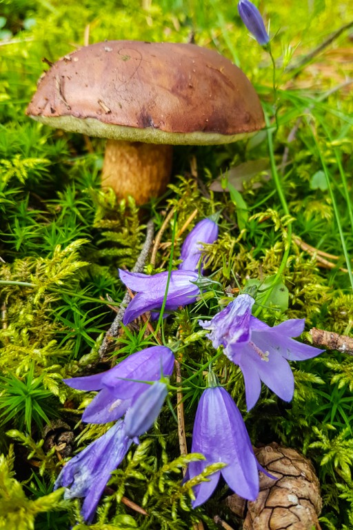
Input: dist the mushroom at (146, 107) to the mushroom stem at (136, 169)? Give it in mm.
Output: 34 mm
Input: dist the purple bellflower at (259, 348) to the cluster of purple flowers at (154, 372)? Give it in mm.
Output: 26 mm
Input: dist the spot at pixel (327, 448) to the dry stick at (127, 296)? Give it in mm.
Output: 66 mm
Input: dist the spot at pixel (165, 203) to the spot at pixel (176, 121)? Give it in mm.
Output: 47 mm
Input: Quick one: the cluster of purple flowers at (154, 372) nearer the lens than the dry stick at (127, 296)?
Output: yes
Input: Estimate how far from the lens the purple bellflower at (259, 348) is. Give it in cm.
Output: 11.2 cm
